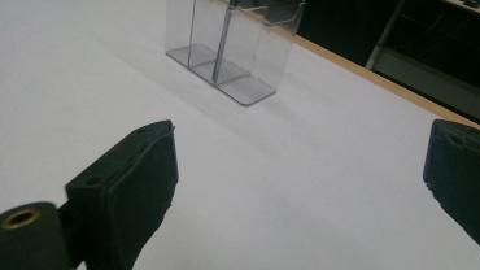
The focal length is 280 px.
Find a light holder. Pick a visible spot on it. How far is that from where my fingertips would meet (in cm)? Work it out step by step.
Where the fingertips would meet: at (296, 130), depth ≈ 11.2 cm
Light holder: at (231, 30), depth ≈ 25.3 cm
Forward = object depth - fingertip depth = 25.3 - 11.2 = 14.1 cm
Right of the fingertips ≈ -4.7 cm
Down from the fingertips ≈ -8.1 cm
Straight-line distance = sqrt(forward^2 + right^2 + down^2) = sqrt(14.1^2 + (-4.7)^2 + (-8.1)^2) = 16.9 cm
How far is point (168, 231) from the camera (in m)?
0.161
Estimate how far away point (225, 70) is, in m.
0.276
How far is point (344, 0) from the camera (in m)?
1.885
